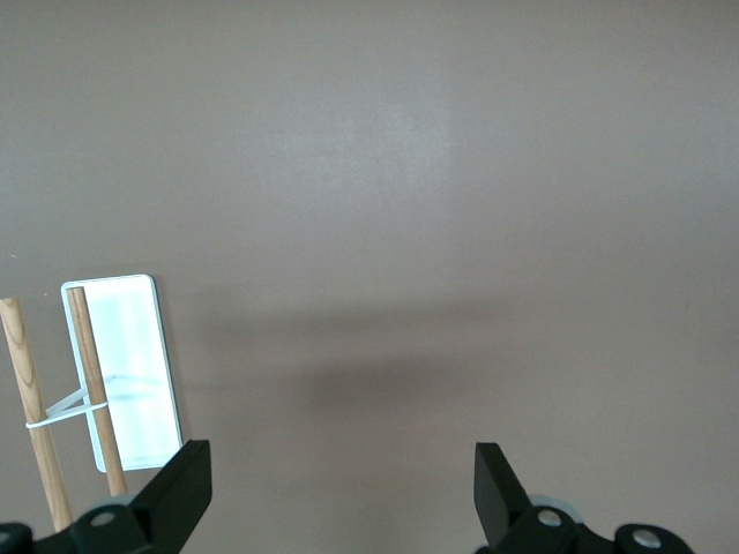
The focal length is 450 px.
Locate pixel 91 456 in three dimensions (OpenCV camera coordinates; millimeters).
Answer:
(-352, 218, 554)

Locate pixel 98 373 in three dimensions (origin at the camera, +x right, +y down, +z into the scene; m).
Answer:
(-0.272, 0.091, 0.440)

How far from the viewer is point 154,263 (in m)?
0.521

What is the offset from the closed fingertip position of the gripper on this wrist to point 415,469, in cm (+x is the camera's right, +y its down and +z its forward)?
(6.3, 17.3, 39.7)

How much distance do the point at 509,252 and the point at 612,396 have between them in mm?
225

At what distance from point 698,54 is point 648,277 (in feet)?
0.826

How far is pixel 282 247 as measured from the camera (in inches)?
20.46

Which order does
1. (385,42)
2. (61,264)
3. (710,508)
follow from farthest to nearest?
(710,508) > (61,264) > (385,42)

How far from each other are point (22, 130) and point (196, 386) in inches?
13.73

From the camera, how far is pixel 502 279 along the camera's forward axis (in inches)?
20.78

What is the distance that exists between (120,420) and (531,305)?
1.697 feet

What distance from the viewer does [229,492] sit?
563mm

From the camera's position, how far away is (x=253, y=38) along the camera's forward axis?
48.7 centimetres

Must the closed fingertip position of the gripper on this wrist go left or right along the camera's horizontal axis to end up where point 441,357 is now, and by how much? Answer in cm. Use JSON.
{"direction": "right", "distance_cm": 9.3}

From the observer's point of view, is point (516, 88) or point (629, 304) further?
point (629, 304)

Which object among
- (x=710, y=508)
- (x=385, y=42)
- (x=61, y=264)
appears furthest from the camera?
(x=710, y=508)

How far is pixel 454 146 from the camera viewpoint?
505 millimetres

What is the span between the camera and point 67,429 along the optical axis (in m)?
0.549

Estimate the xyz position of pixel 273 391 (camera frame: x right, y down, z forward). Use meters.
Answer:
(-0.122, 0.134, 0.544)

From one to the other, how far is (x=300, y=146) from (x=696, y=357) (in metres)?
0.540

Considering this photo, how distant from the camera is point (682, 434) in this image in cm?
55.8

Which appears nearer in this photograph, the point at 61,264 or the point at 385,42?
the point at 385,42

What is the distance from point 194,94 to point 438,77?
0.271 meters

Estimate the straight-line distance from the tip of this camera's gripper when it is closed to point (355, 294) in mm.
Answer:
367

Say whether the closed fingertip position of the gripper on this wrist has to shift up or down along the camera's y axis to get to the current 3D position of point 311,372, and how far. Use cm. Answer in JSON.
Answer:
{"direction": "down", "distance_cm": 4.7}

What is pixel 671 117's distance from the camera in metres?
0.503
